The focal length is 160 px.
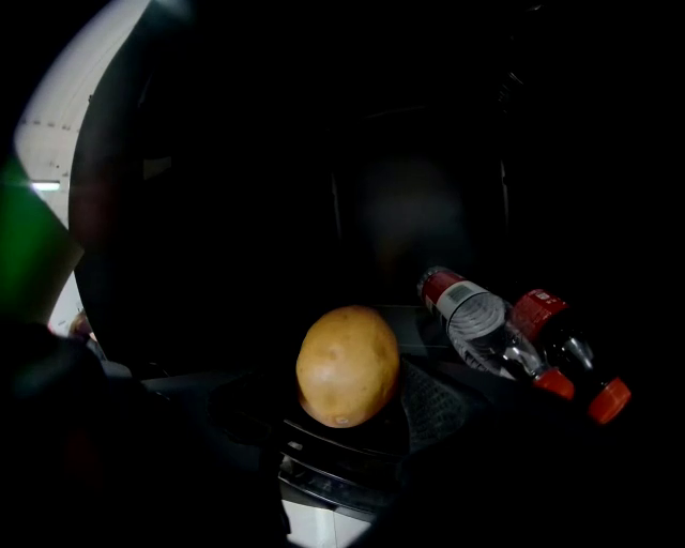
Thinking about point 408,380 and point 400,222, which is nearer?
point 408,380

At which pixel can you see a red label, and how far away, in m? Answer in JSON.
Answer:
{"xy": [443, 286], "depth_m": 0.186}

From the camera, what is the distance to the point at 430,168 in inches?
8.38

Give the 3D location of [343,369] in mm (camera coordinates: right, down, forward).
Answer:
(-1, 47, 73)

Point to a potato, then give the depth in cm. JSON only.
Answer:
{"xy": [345, 367], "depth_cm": 7.3}

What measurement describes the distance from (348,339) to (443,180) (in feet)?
0.896

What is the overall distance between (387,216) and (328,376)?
0.256 meters

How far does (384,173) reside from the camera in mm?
243

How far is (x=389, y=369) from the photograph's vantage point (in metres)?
0.079

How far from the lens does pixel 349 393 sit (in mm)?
70

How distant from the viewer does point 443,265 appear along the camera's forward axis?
0.811ft

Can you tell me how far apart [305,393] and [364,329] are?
48 mm

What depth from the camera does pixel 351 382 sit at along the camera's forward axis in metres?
0.071

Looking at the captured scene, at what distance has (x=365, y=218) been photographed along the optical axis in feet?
0.916

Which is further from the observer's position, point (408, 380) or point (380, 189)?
point (380, 189)

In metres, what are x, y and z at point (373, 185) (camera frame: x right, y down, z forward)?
(0.049, -0.155, 0.256)

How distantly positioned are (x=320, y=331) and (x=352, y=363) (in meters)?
0.026

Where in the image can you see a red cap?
(610, 400)

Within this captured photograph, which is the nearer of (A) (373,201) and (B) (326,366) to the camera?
(B) (326,366)

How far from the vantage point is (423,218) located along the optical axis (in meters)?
0.241
